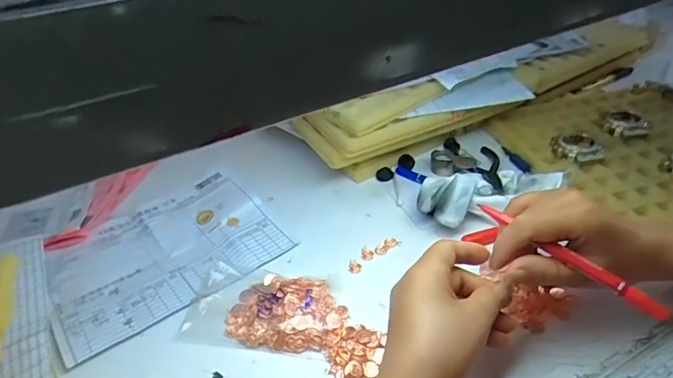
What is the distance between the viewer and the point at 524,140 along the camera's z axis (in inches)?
21.58

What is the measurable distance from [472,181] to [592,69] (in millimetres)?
340

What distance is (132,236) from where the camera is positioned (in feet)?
1.526

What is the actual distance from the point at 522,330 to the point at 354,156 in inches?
8.76

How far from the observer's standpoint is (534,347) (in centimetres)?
34.8

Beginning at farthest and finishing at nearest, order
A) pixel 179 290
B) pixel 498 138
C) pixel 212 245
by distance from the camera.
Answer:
1. pixel 498 138
2. pixel 212 245
3. pixel 179 290

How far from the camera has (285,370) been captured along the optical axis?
344 mm

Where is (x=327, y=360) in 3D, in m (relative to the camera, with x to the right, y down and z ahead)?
(-0.007, 0.125, 0.348)

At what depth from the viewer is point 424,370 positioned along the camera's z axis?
24.4cm

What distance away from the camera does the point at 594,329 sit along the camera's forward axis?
36.0 cm

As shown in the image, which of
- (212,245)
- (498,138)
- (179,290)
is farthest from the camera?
(498,138)

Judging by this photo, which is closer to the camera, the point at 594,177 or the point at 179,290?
the point at 179,290

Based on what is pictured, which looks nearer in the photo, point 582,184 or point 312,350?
point 312,350

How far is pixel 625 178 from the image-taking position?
483 millimetres

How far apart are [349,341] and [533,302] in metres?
0.148

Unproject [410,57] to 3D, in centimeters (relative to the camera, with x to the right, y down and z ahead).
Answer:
(5.7, -10.2, 36.8)

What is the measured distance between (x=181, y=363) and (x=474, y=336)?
21.8 centimetres

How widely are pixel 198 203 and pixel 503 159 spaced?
34.1 centimetres

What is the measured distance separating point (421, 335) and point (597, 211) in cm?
16.0

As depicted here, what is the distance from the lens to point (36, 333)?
0.292 m

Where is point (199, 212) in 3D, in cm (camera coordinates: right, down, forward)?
(-13.9, 2.4, 48.5)

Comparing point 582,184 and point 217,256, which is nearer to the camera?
point 217,256

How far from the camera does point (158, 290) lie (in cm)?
40.9
